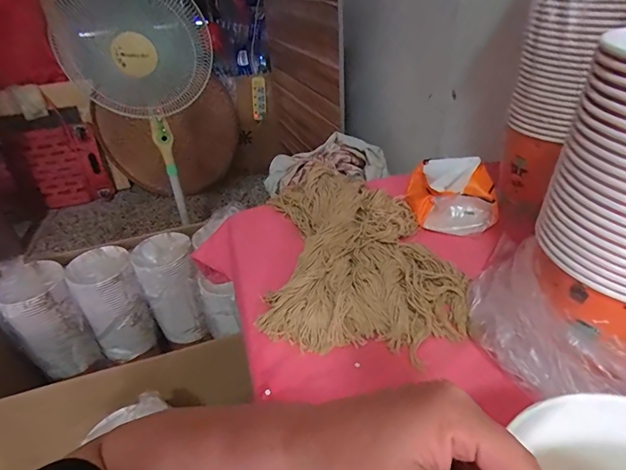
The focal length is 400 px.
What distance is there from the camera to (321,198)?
0.617 metres

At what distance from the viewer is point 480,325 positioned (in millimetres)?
423

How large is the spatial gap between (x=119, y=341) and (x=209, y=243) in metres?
0.674

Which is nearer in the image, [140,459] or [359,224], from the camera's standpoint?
[140,459]

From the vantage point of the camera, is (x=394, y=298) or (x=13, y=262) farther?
(x=13, y=262)

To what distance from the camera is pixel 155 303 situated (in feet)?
3.735

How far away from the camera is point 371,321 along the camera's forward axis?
1.479 feet

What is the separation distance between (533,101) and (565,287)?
31.2 cm

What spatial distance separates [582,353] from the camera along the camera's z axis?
13.20 inches

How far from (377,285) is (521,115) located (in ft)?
1.091

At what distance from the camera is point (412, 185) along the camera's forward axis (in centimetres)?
68.7

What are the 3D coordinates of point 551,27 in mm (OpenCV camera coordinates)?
(293, -255, 493)

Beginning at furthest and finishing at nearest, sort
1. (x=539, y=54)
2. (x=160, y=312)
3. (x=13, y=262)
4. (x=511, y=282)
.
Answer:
(x=160, y=312) > (x=13, y=262) > (x=539, y=54) > (x=511, y=282)

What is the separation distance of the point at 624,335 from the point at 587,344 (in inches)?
1.09

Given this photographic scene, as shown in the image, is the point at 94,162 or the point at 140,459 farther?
the point at 94,162

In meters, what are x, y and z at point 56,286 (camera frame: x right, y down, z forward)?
(-0.655, 0.132, 1.023)

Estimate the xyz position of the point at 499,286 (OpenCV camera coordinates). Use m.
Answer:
(0.205, 0.056, 0.442)

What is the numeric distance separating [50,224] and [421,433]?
2.383m

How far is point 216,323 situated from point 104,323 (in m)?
0.346

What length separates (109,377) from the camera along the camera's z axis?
80.3 cm

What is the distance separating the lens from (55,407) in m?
0.788

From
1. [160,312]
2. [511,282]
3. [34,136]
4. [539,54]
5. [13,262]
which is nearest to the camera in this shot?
[511,282]

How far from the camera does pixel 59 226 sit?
210.9 centimetres
